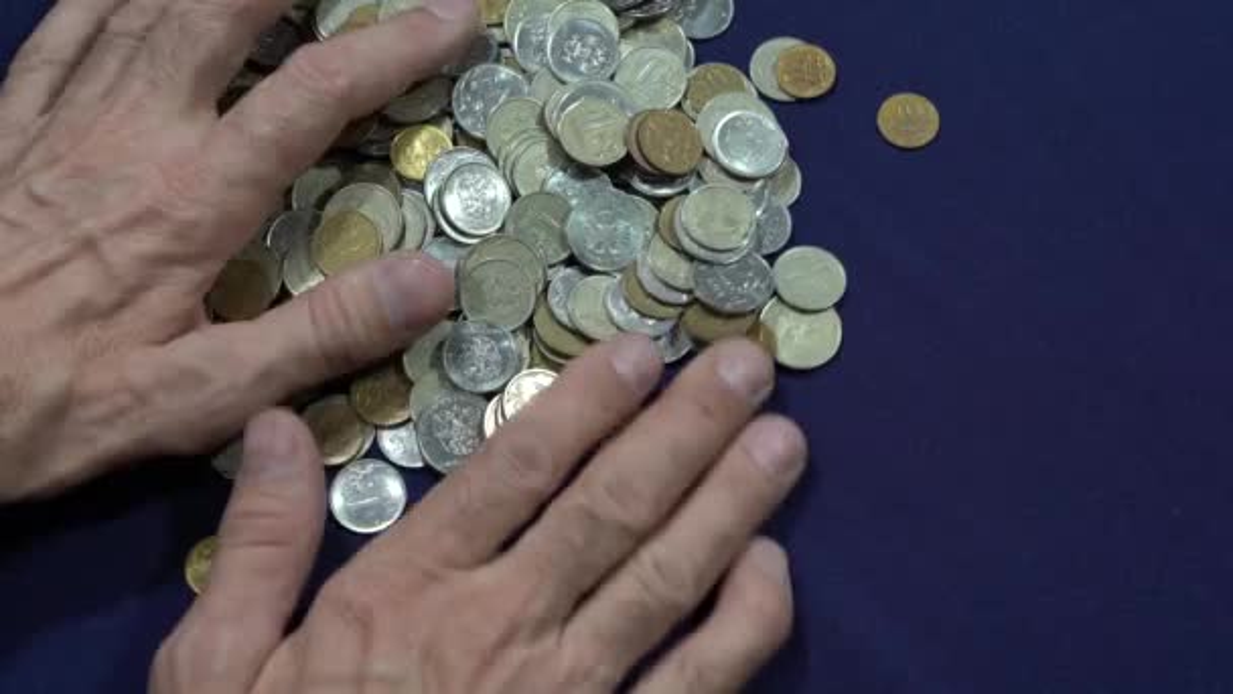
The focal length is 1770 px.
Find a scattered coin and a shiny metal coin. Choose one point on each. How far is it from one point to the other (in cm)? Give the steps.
Scattered coin: at (368, 496), depth ≈ 46.9 cm
Shiny metal coin: at (451, 431), depth ≈ 46.9 cm
Difference across the image ≈ 2.8 cm
Depth difference = 46.9 - 46.9 = 0.0 cm
Total distance = sqrt(difference across the image^2 + depth difference^2) = sqrt(2.8^2 + 0.0^2) = 2.8 cm
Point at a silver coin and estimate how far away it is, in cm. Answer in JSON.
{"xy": [479, 358], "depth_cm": 47.3}
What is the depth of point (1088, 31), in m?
0.517
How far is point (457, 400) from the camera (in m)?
0.471
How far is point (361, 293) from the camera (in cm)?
44.1
